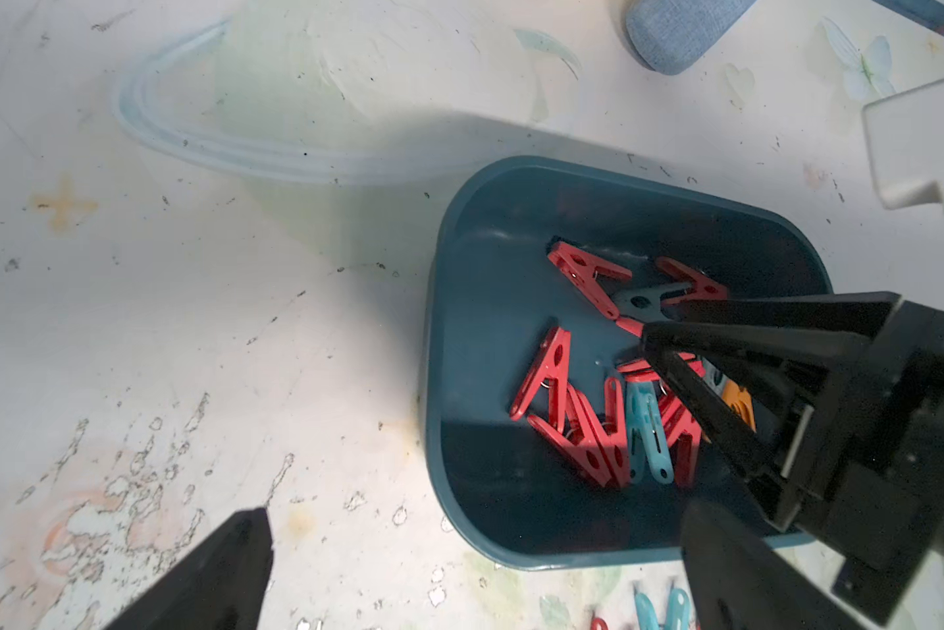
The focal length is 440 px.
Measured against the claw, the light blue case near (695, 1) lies right.
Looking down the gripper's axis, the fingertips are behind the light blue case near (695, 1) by 30 cm.
